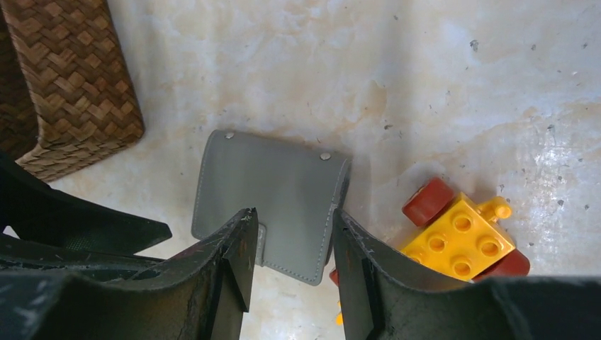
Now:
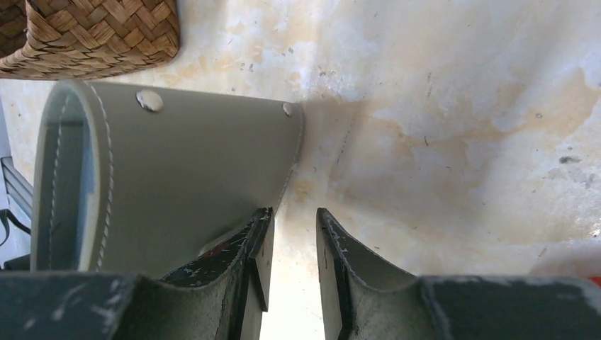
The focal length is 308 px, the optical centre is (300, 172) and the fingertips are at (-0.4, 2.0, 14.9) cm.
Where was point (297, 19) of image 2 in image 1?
[224, 91]
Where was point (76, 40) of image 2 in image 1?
[72, 136]
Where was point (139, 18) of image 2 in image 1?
[112, 114]
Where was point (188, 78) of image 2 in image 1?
[154, 149]
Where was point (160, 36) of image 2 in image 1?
[129, 124]
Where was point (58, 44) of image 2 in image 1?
[59, 142]
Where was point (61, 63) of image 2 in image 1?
[54, 158]
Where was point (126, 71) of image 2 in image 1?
[102, 157]
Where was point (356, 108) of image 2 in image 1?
[274, 134]
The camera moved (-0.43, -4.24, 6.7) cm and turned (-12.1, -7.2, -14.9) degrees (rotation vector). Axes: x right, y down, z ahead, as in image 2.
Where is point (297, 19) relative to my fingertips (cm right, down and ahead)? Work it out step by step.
Match in image 1: (224, 91)
Lens distortion: small
Corrected for the turn = (224, 91) rotated by (12.1, 7.2, 14.9) degrees = (292, 6)
Shift in y = 6 - 19 = -13 px
Pixels from centre = 6 - 172 = -166 px
Depth = (focal length * move down - pixels from centre * move ahead) / shift = (308 * (-4.24) - (-166) * 6.7) / (-13) = (-1305.92 - (-1112.2)) / (-13) = -193.72 / (-13) = 14.9 cm
Right of the camera = (x - centre x) * depth / focal length = (297 - 300) * 14.9 / 308 = -0.1 cm
Down from the camera = (y - centre y) * depth / focal length = (19 - 172) * 14.9 / 308 = -7.4 cm
From the fingertips = (right, down, depth) - fingertips = (-0.1, -7.4, 14.9) - (-0.4, 2.0, 14.9) = (0.3, -9.4, 0.0) cm
Would the fingertips close on that exact spot? no
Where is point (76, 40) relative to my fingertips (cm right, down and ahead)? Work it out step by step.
Match in image 1: (72, 136)
Lens distortion: small
Corrected for the turn = (72, 136) rotated by (12.1, 7.2, 14.9) degrees = (139, 21)
Shift in x = 139 - 76 = 63 px
Pixels from centre = 139 - 300 = -161 px
Depth = (focal length * move right - pixels from centre * move ahead) / shift = (308 * (-0.43) - (-161) * 6.7) / 63 = (-132.44 - (-1078.7)) / 63 = 946.26 / 63 = 15.0 cm
Right of the camera: about -11.1 cm
Down from the camera: about -6.5 cm
From the fingertips = (right, down, depth) - fingertips = (-11.1, -6.5, 15.0) - (-0.4, 2.0, 14.9) = (-10.7, -8.5, 0.1) cm
Would the fingertips close on that exact spot? no
